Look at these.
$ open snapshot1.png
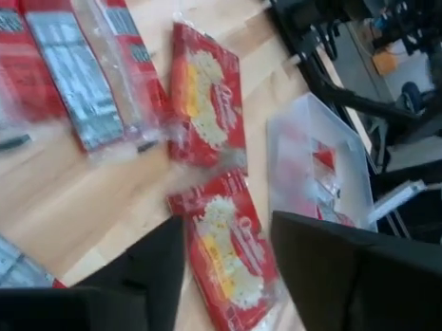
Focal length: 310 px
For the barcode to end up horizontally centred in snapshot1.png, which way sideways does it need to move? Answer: right
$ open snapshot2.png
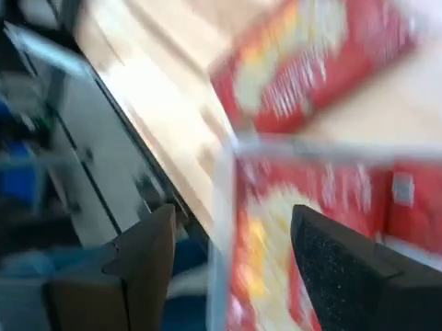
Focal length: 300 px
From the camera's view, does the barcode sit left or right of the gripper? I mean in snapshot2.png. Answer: right
